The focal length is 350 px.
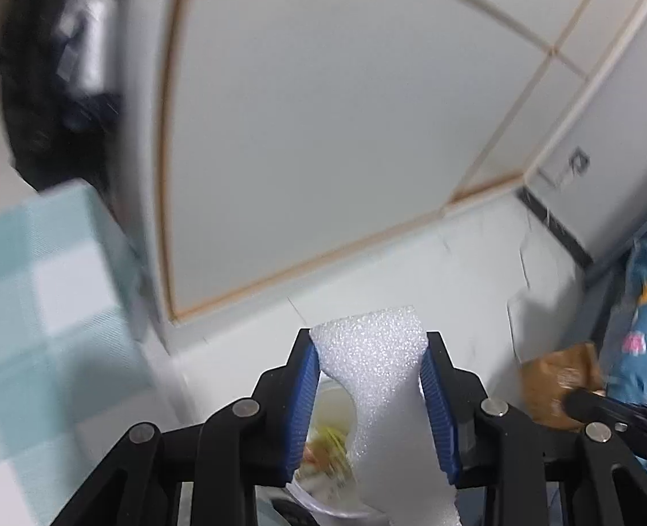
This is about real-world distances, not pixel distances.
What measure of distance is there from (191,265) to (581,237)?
1602 mm

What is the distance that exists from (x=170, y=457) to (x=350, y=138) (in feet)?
1.499

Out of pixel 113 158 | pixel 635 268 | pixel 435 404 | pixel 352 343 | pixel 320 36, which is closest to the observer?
pixel 435 404

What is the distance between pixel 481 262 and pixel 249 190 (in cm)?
91.2

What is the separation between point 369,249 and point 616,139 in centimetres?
119.5

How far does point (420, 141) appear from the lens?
1.908 ft

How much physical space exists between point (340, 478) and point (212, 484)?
0.572 meters

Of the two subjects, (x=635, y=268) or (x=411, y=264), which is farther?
(x=411, y=264)

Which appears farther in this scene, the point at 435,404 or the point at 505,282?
the point at 505,282

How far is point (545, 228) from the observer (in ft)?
4.643

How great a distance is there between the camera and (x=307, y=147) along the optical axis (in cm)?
42.7

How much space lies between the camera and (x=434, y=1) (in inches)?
12.51

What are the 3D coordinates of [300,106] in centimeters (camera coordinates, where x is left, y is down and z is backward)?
(2.9, -17.1, -36.1)

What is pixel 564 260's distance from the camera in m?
1.301

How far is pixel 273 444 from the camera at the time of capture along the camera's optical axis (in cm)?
7.3

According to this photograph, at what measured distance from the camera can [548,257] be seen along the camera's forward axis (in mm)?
1267

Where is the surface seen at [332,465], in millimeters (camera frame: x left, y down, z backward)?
(-7, 353, -547)

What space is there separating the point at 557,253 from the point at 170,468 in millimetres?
1642

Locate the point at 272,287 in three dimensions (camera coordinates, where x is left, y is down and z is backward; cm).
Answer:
(9.8, 4.7, -66.7)

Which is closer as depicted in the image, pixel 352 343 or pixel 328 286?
pixel 352 343

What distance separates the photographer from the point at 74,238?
257 mm

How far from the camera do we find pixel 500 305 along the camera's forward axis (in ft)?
3.260

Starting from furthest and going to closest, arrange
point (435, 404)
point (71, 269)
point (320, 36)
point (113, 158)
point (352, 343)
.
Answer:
point (113, 158)
point (320, 36)
point (71, 269)
point (352, 343)
point (435, 404)
